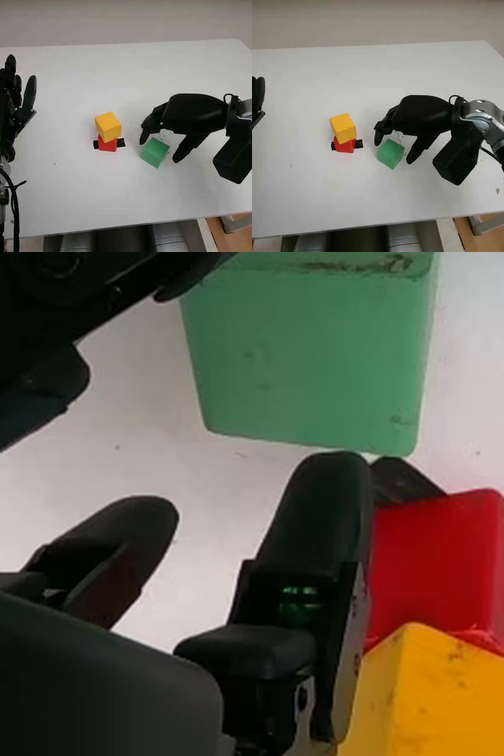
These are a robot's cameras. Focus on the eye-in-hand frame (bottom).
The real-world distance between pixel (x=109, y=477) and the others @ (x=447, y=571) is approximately 12.9 centimetres.
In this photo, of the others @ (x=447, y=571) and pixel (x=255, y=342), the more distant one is the others @ (x=447, y=571).
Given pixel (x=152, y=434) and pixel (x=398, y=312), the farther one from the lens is pixel (x=152, y=434).
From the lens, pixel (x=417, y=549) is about 25.6 centimetres away.
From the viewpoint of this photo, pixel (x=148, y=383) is 26.7 centimetres away.
